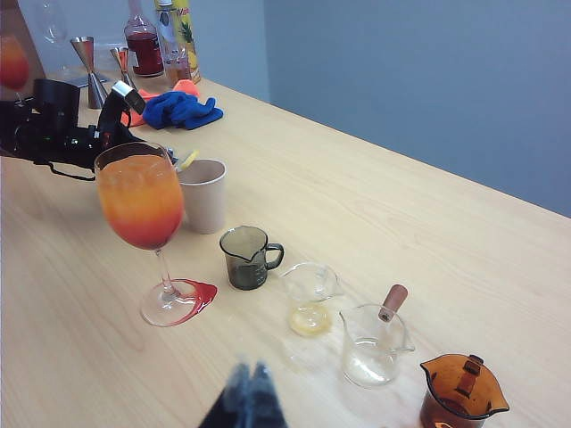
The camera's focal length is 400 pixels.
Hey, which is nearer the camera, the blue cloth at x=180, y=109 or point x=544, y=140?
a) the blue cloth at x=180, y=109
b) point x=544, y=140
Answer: a)
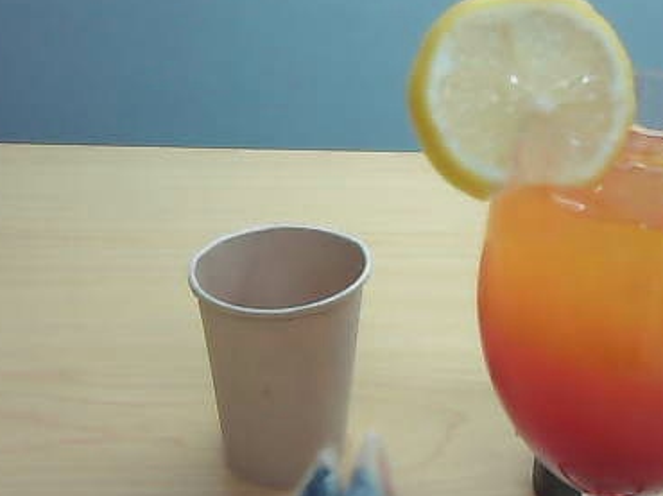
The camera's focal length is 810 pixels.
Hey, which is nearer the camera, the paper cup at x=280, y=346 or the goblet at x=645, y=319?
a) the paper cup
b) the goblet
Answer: b)
